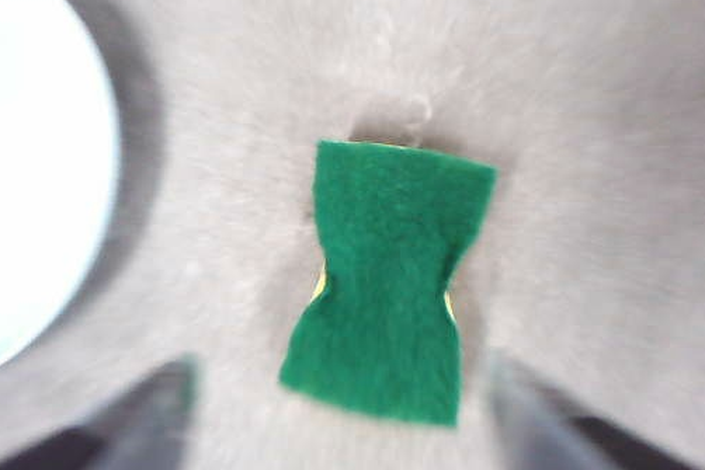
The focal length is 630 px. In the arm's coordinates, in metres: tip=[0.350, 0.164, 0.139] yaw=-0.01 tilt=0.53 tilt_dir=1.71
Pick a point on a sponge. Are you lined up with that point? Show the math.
Sponge: pixel (340, 380)
Spot straight below the gripper: (364, 357)
Error right in the image ≈ -0.008 m
Error up in the image ≈ -0.009 m
Image right, in the arm's axes = (cos(yaw), sin(yaw)) = (cos(-0.01), sin(-0.01)) = (1.000, -0.010)
Image up, in the arm's axes = (-sin(yaw), cos(yaw)) = (0.010, 1.000)
Move = error right * image right + error up * image up = -0.008 * (1.000, -0.010) + (-0.009) * (0.010, 1.000) = (-0.008, -0.009) m
Target = tip + move = (0.350, 0.164) + (-0.008, -0.009) = (0.342, 0.155) m
Length of the move = sqrt((-0.008)^2 + (-0.009)^2) = 0.012 m
Lined up (within 0.02 m)? 0.012 < 0.02, so yes
